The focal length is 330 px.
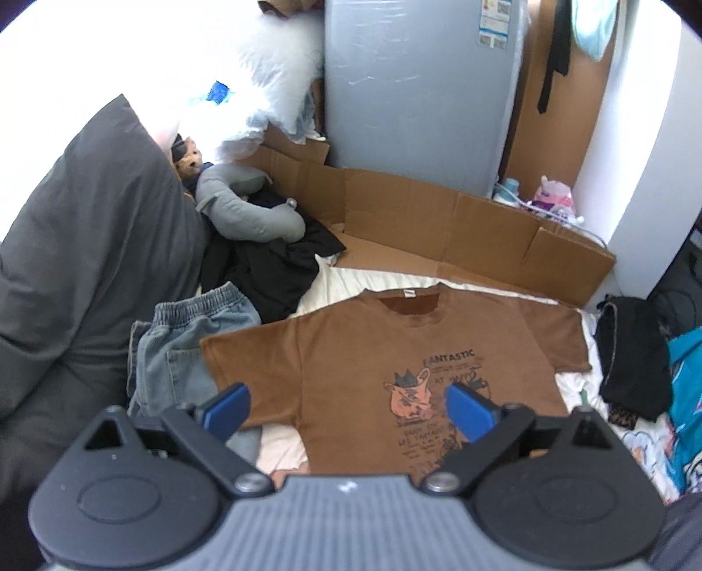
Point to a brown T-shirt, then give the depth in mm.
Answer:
[360,352], 632 mm

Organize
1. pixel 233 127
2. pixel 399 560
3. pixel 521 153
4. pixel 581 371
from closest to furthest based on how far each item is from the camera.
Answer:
pixel 399 560 → pixel 581 371 → pixel 233 127 → pixel 521 153

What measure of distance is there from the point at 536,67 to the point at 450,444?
0.955 m

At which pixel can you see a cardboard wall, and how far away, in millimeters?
[439,220], 784 millimeters

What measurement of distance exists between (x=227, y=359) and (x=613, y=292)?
97.8cm

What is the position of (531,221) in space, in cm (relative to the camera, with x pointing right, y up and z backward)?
(43.4, 20.1, -66.4)

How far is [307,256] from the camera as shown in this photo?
70.7 centimetres

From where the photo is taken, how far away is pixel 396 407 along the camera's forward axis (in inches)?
21.96

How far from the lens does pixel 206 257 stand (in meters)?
0.661

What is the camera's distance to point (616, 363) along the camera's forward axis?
519 millimetres

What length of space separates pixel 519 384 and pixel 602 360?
257mm

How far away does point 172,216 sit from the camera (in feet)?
1.905

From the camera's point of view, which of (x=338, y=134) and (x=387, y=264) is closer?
(x=338, y=134)

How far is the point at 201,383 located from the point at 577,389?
755 millimetres

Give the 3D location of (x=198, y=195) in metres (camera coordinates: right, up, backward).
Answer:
(-0.337, 0.246, -0.636)

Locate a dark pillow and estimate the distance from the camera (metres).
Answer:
(88, 246), 0.415 metres

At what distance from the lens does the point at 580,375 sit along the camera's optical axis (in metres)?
0.579

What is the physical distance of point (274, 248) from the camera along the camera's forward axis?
0.681 metres

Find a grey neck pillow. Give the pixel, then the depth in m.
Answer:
[246,215], 0.646 m

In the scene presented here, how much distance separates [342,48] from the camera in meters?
0.567

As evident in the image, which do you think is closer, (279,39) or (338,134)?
(279,39)
